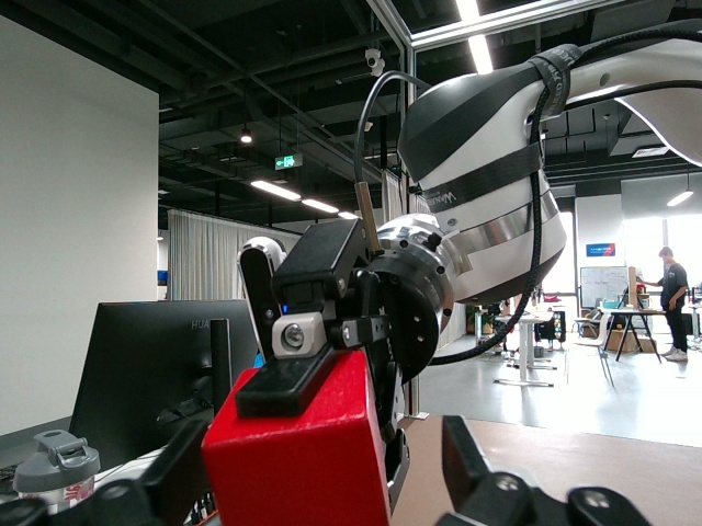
* **the block at (302, 460) vs the surface at (192, 403) closest:** The block at (302, 460)
* **the surface at (431, 316) vs the surface at (203, 469) closest:** The surface at (203, 469)
* **the surface at (534, 429) vs the surface at (644, 54) closest:** The surface at (644, 54)
* **the surface at (376, 355) vs the surface at (301, 420) closest:** The surface at (301, 420)
